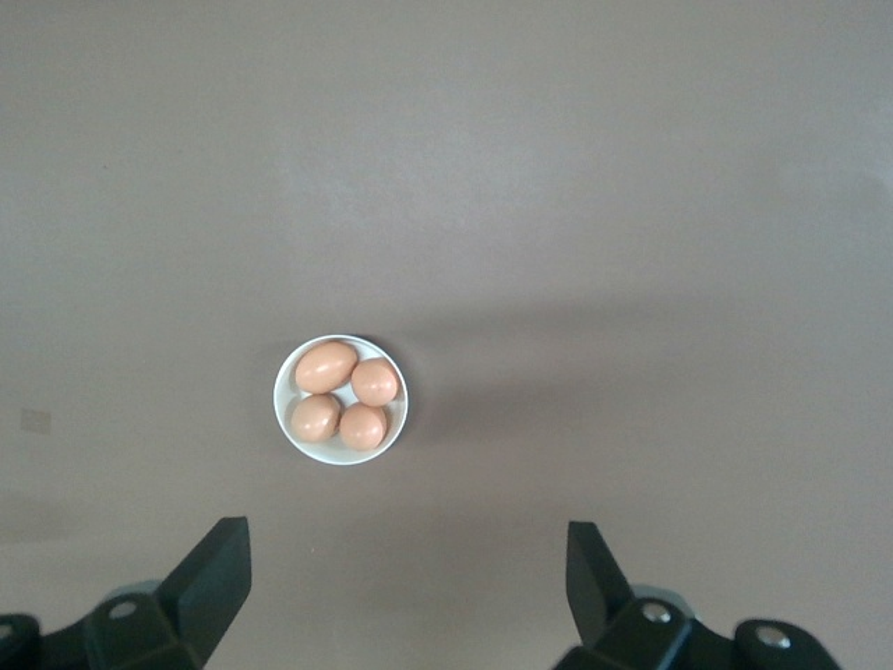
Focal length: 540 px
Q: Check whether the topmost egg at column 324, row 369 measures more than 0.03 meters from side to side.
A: yes
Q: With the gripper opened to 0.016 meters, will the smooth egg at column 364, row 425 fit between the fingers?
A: no
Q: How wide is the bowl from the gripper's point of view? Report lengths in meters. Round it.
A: Somewhere near 0.12 meters.
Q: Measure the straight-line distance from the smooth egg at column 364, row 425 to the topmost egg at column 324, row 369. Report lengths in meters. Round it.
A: Around 0.06 meters, point to point.
